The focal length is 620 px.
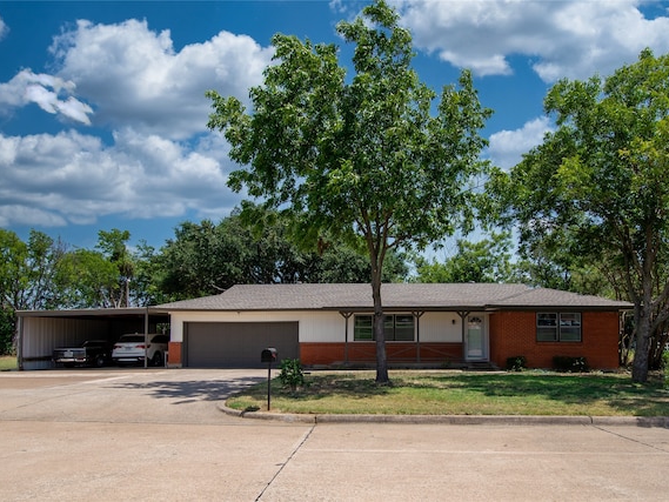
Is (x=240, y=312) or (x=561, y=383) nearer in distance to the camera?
(x=561, y=383)

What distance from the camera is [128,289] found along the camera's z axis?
61.3 metres

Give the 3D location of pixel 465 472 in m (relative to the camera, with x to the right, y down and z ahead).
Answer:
(1.72, 2.91, 8.18)

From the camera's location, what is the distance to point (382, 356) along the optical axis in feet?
59.9

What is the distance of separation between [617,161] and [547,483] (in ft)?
40.5

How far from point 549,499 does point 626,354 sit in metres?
24.0

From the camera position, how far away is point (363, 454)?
939 cm

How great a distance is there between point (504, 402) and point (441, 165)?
6630 millimetres

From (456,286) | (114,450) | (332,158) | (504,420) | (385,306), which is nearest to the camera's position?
(114,450)

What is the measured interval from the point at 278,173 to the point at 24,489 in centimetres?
1245

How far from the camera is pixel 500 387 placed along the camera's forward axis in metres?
18.0

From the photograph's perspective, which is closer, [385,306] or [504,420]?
[504,420]

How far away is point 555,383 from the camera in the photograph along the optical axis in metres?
19.1

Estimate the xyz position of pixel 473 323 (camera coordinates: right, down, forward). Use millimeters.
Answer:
(6248, 3281, 27998)

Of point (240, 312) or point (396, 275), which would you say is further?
point (396, 275)

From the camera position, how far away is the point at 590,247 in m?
21.4

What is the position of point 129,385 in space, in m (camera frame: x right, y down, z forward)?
(-6.67, 4.37, 20.32)

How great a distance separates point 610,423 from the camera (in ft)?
40.9

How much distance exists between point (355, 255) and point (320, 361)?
53.5 ft

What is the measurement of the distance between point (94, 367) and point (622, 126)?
1032 inches

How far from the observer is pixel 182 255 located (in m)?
42.2

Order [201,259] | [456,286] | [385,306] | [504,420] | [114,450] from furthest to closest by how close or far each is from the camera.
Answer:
[201,259], [456,286], [385,306], [504,420], [114,450]

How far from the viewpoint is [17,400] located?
1635cm
